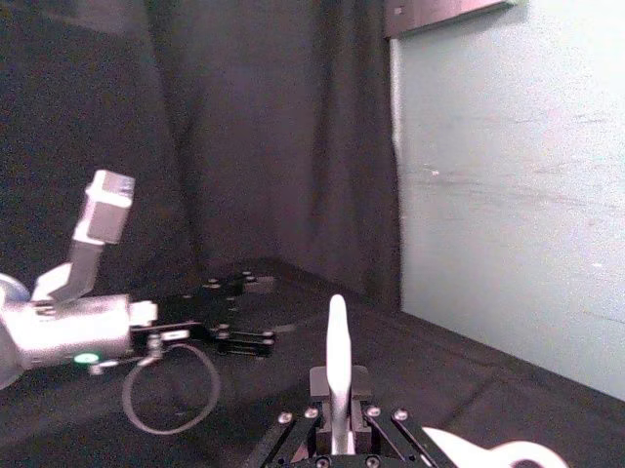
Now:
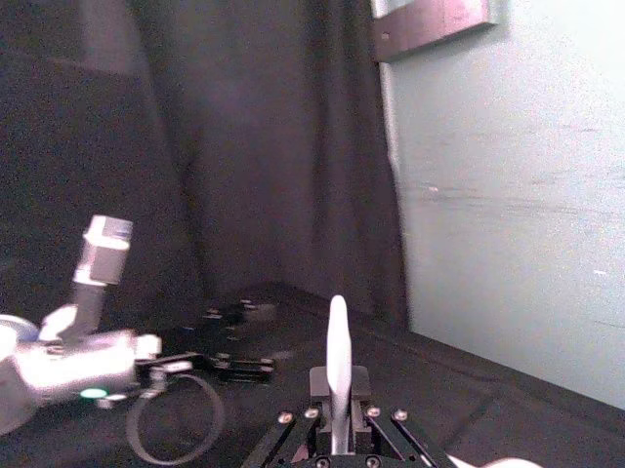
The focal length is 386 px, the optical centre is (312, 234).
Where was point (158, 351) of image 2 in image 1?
[154, 318]
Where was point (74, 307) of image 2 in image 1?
[69, 266]
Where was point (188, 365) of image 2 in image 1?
[186, 334]
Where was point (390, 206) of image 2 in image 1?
[390, 187]
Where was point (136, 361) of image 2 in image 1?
[131, 327]
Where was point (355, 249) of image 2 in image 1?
[352, 229]
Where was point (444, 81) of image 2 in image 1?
[456, 61]
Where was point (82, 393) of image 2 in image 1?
[75, 358]
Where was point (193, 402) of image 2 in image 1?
[186, 372]
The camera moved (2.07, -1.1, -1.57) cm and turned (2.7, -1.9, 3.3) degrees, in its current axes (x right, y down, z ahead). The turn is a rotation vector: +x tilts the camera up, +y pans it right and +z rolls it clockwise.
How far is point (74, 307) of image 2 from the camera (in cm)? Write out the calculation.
In image 1: (69, 266)
Lens distortion: small
Without the rotation = (69, 266) rotated by (-2.7, 1.9, -3.3) degrees = (88, 297)
Disparity in x = 88 - 74 = 14 px
Pixels from centre = 88 - 312 = -224 px
Depth = (focal length * move right - pixels from centre * move ahead) / disparity = (386 * 2.07 - (-224) * (-1.57)) / 14 = (799.02 - 351.68) / 14 = 447.34 / 14 = 32.0 cm
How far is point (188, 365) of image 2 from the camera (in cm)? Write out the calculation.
In image 1: (186, 334)
Lens distortion: small
Without the rotation = (186, 334) rotated by (-2.7, 1.9, -3.3) degrees = (205, 359)
Disparity in x = 205 - 188 = 17 px
Pixels from centre = 205 - 312 = -107 px
Depth = (focal length * move right - pixels from centre * move ahead) / disparity = (386 * 2.07 - (-107) * (-1.57)) / 17 = (799.02 - 167.99) / 17 = 631.03 / 17 = 37.1 cm
